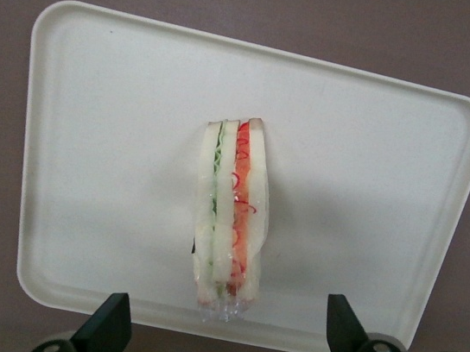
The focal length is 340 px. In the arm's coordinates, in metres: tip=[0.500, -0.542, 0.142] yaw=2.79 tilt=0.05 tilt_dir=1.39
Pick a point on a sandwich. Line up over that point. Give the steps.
Sandwich: pixel (231, 216)
Going straight down, the gripper lands at: (236, 249)
Error right in the picture ≈ -0.003 m
Error up in the picture ≈ 0.021 m
Picture right, in the arm's axes = (cos(yaw), sin(yaw)) = (cos(2.79), sin(2.79)) = (-0.939, 0.344)
Picture up, in the arm's axes = (-sin(yaw), cos(yaw)) = (-0.344, -0.939)
Move = error right × picture right + error up × picture up = -0.003 × (-0.939, 0.344) + 0.021 × (-0.344, -0.939) = (-0.004, -0.021) m
Target = tip + move = (0.500, -0.542) + (-0.004, -0.021) = (0.496, -0.563) m
Length of the move = √((-0.004)² + (-0.021)²) = 0.021 m
Lined up before the move (within 0.02 m)? 0.021 ≥ 0.02, so no
